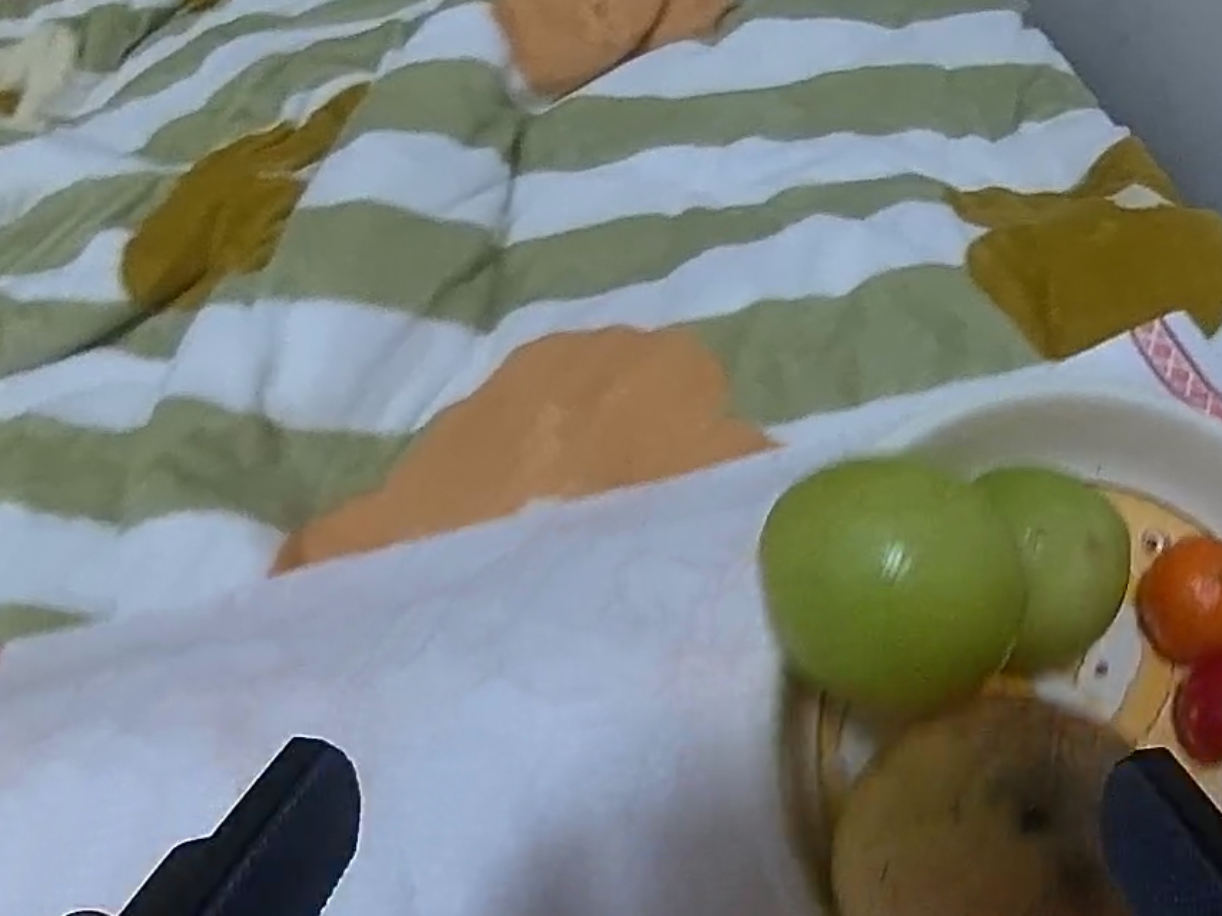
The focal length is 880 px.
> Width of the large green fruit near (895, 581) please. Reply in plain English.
Looks like 0.051 meters.
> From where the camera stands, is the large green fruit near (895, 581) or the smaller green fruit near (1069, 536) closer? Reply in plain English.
The nearer one is the large green fruit.
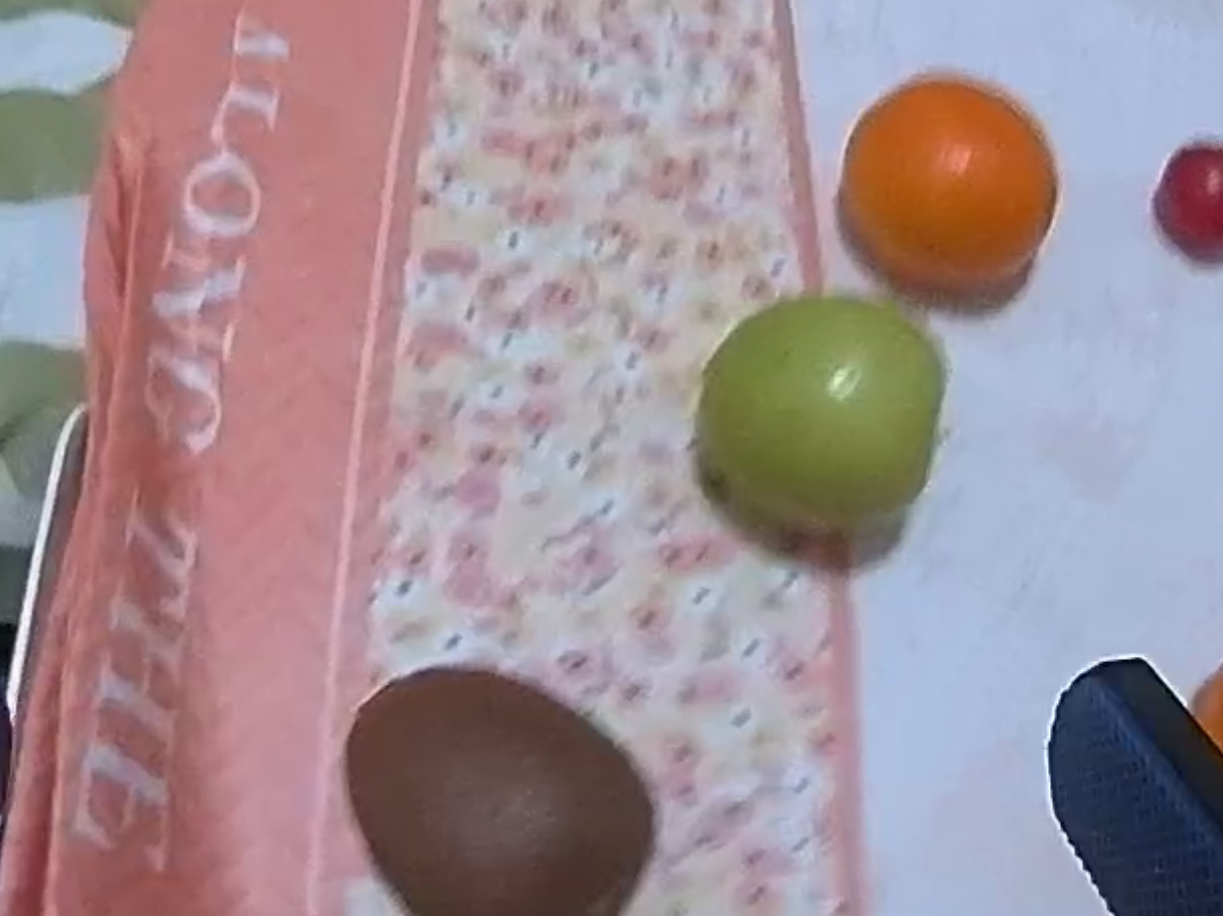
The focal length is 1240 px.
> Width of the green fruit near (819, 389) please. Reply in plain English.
Looks like 0.052 meters.
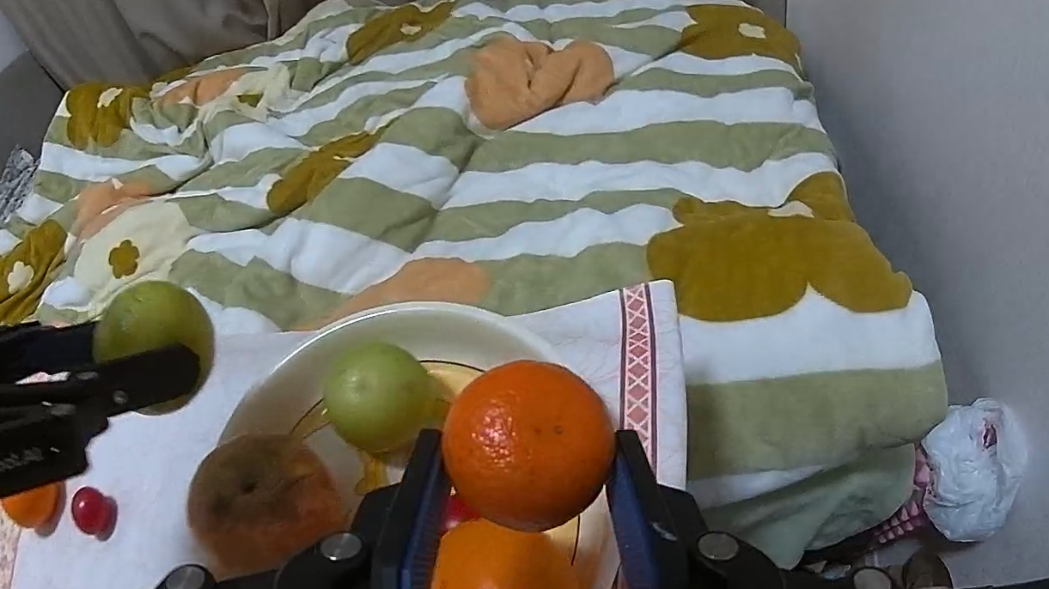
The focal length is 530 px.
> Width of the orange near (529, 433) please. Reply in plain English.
Looks like 0.035 meters.
